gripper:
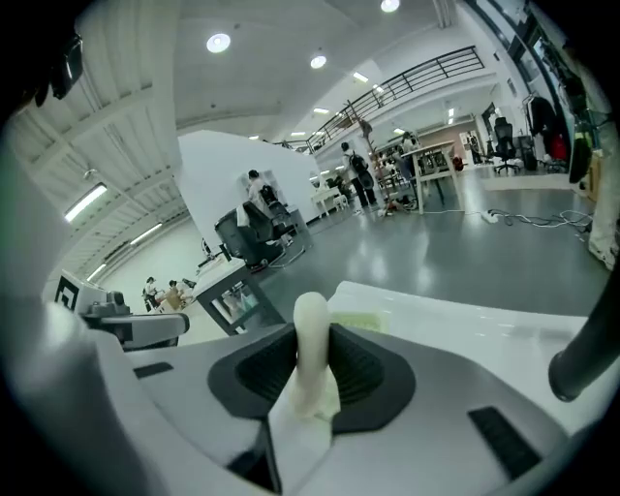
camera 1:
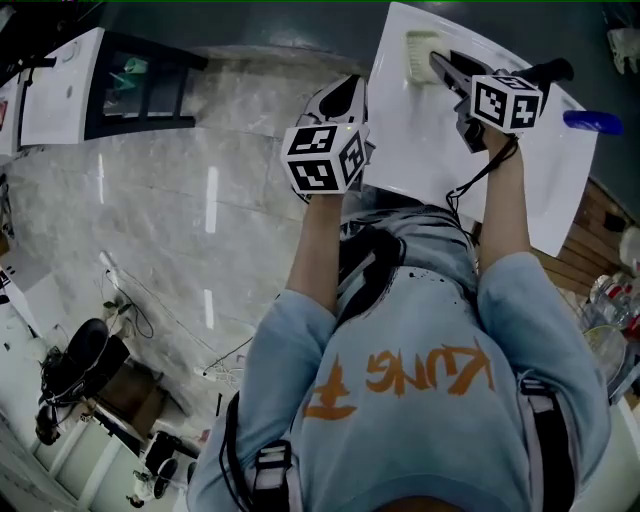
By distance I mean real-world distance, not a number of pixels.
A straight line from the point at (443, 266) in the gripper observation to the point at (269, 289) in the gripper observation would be 5 feet long.
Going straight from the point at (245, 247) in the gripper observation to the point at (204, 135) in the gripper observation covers 11 feet.
